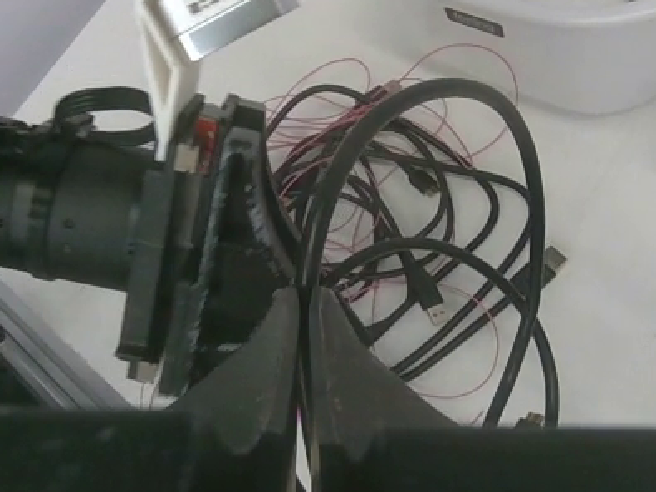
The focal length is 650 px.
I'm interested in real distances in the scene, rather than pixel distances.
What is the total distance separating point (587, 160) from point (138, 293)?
38.2cm

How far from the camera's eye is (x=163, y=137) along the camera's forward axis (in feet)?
0.698

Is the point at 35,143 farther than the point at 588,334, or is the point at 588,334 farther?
the point at 588,334

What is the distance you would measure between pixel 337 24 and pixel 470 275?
288 mm

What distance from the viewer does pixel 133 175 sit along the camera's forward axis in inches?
9.06

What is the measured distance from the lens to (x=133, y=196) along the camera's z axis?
227mm

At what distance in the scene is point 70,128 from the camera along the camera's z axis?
241mm

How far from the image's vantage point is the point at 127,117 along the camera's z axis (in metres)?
0.664

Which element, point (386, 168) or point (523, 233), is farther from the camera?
point (386, 168)

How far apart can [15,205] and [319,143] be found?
1.206 feet

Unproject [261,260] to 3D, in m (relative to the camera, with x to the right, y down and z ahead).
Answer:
(-0.024, 0.005, 0.233)

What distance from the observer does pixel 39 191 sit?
221mm

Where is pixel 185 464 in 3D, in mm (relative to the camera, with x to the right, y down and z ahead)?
(-8, 12, 34)

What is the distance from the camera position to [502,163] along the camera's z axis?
20.04 inches

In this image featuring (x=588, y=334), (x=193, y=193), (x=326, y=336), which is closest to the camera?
(x=326, y=336)

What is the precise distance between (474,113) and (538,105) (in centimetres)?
5.1

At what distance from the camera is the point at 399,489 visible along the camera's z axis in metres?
0.032

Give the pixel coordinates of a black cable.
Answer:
(439, 90)
